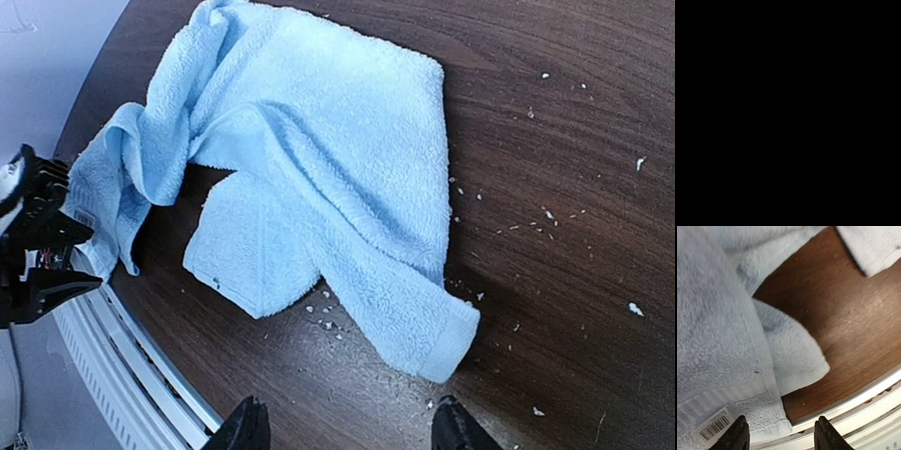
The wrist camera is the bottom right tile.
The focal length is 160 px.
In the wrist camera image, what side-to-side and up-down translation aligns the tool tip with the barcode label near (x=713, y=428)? Left: 4.6 centimeters; down: 0.2 centimeters.
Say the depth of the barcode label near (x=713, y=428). 8.8 centimeters.
